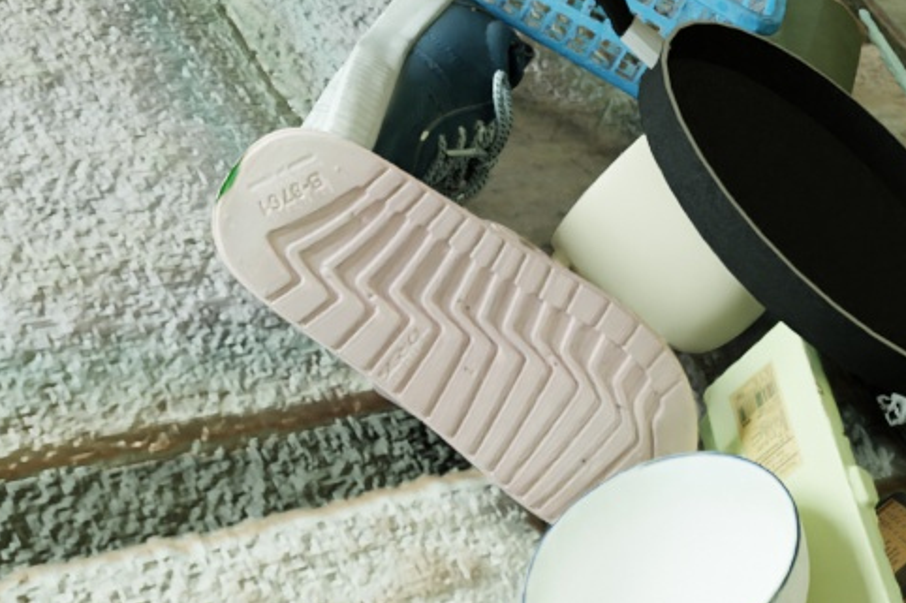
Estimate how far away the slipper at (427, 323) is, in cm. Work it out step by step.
Opposite edges: (249, 145), (650, 460)
Physical size parallel to the image plane ≈ 21.9 cm
Apparent size = sqrt((650 - 249)^2 + (460 - 145)^2) = 510 px
Focal length ≈ 1720 px
Depth = focal length * physical size / apparent size = 1720 * 21.9 / 510 = 73.9 cm
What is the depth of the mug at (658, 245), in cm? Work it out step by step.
Opposite edges: (595, 178), (713, 351)
Physical size parallel to the image plane ≈ 10.3 cm
Apparent size = sqrt((713 - 595)^2 + (351 - 178)^2) = 209 px
Depth = focal length * physical size / apparent size = 1720 * 10.3 / 209 = 84.8 cm
